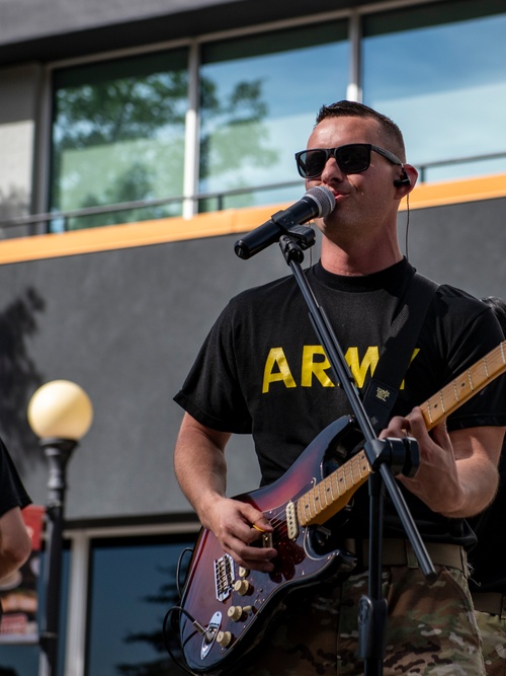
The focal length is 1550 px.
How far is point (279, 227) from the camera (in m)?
3.779
